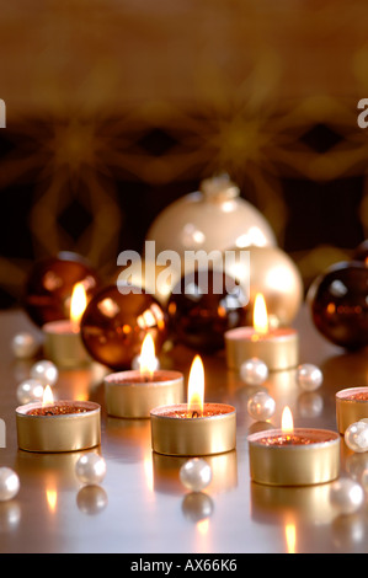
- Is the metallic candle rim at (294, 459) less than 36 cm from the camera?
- No
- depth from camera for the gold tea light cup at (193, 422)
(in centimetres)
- About 63.6 cm
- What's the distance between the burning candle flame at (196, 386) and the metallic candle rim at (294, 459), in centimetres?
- About 7.7 cm
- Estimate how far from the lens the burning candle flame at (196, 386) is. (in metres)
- About 0.658 m
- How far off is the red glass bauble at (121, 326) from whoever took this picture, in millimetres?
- About 811 mm
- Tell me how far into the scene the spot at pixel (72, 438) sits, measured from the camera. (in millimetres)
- About 652 mm
